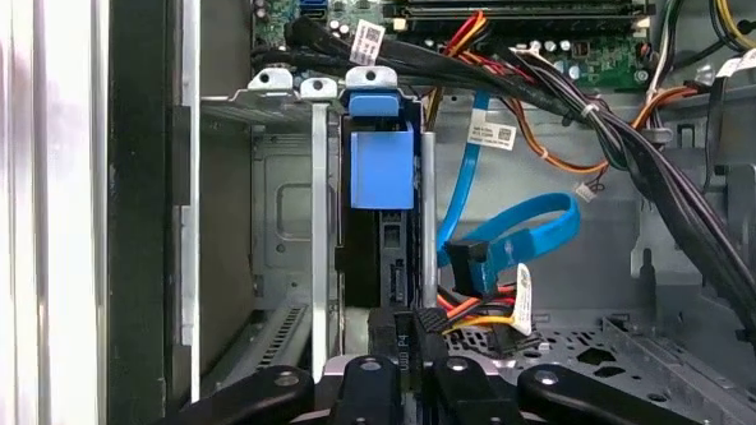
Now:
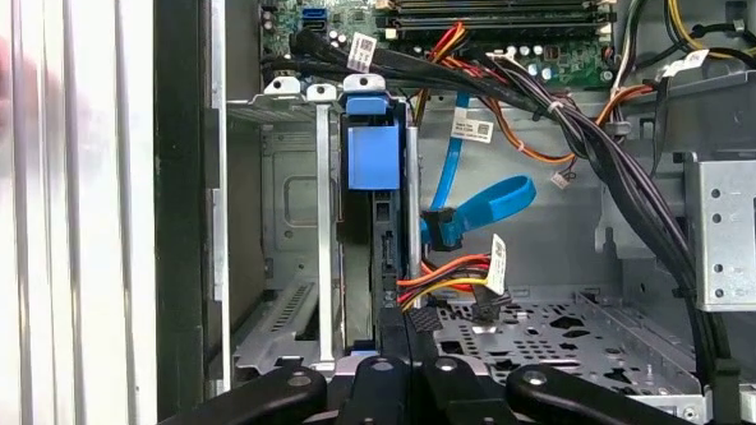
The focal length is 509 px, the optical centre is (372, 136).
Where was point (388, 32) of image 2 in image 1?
[397, 23]
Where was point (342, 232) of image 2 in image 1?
[342, 258]
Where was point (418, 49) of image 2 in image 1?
[429, 42]
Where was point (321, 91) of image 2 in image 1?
[318, 86]
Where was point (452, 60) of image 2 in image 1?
[470, 55]
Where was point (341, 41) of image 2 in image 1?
[343, 32]
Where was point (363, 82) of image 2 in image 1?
[370, 76]
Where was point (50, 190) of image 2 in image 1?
[16, 195]
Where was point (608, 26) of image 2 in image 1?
[646, 19]
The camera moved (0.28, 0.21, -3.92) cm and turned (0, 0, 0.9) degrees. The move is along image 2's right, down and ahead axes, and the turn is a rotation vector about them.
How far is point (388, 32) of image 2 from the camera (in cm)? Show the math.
Same point in image 1: (397, 23)
Lens distortion: small
With the camera's turn undone = (397, 23) rotated by (0, 0, -0.9) degrees = (395, 23)
Shift in y = 23 - 32 = -9 px, too small to triangulate
Depth ~ 33.2 cm
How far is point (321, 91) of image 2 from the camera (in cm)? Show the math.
Same point in image 1: (318, 86)
Lens distortion: small
With the camera's turn undone = (318, 86) rotated by (0, 0, -0.9) degrees = (317, 87)
Shift in x = 317 - 321 = -4 px, too small to triangulate
Depth ~ 21.5 cm
